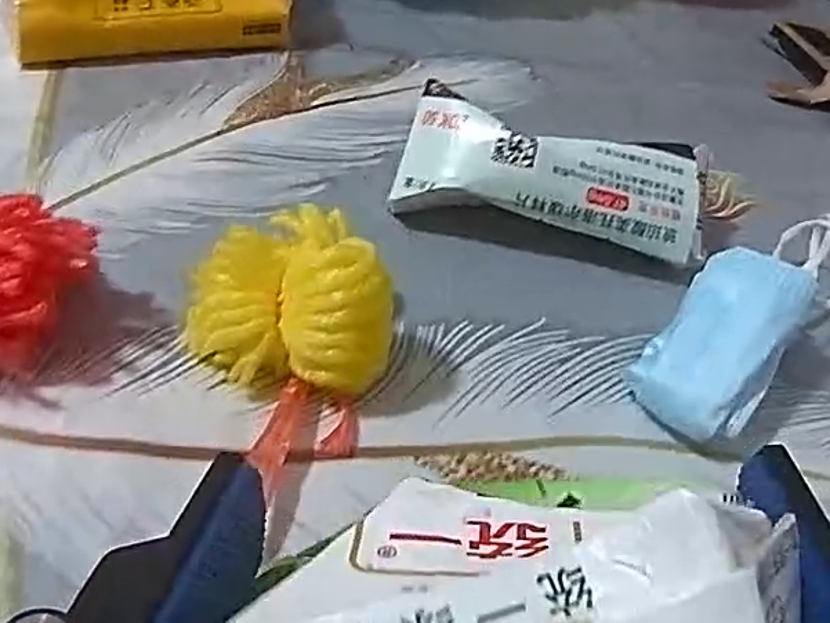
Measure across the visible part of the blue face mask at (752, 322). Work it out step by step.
Physical size ≈ 3.5 cm
Edges: (692, 277), (788, 349)
Apparent size = √((788 - 692)² + (349 - 277)²) = 120 px
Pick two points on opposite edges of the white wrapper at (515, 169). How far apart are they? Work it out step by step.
Physical size ≈ 9.7 cm
Edges: (404, 147), (700, 206)
Apparent size = √((700 - 404)² + (206 - 147)²) = 302 px
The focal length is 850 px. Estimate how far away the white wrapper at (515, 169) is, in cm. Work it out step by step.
Depth = focal length · physical size / apparent size = 850 · 9.7 / 302 = 27.3 cm
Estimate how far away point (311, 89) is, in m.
0.328
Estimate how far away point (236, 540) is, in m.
0.100
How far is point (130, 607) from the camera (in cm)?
7.8
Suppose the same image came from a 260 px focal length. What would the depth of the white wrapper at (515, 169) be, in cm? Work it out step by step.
Depth = focal length · physical size / apparent size = 260 · 9.7 / 302 = 8.4 cm
